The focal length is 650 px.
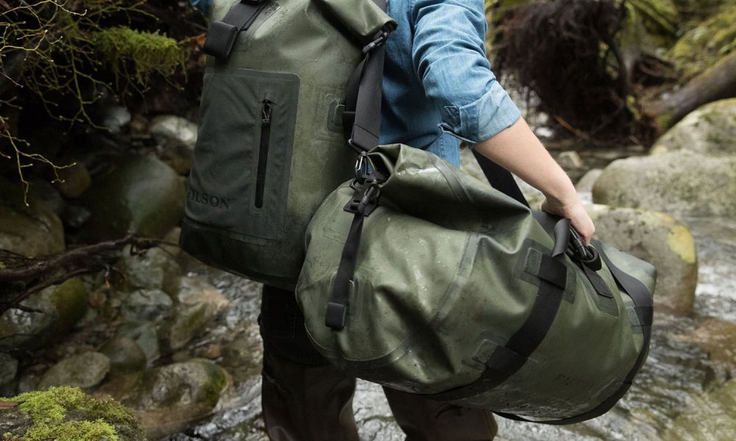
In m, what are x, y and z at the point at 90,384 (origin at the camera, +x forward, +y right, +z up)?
(3.21, -1.37, -0.81)

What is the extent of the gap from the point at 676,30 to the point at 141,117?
37.6 feet

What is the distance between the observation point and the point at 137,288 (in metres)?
4.23

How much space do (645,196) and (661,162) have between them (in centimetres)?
44

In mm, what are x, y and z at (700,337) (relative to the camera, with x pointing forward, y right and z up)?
(4125, 2115, -747)

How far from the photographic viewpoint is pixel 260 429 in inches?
121

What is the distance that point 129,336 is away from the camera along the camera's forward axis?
3.66 metres

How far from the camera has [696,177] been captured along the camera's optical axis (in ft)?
21.0

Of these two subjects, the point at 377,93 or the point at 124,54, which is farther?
the point at 124,54

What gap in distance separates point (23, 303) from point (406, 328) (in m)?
2.66

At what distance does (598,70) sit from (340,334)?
29.5ft

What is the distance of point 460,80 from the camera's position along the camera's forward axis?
4.81 feet

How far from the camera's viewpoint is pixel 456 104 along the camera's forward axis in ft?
4.86

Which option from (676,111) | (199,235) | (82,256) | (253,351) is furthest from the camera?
(676,111)

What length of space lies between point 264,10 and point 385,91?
0.38m

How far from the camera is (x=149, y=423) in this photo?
3.02m

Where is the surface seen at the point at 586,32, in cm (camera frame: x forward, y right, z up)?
(905, 306, 262)

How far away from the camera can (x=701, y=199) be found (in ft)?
20.7

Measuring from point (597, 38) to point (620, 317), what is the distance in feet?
27.3

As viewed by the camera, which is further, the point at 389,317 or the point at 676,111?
the point at 676,111

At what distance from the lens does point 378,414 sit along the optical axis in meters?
3.22

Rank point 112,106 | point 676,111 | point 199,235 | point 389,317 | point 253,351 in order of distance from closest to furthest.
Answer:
point 389,317 → point 199,235 → point 253,351 → point 112,106 → point 676,111

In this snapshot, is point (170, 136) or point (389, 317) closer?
point (389, 317)
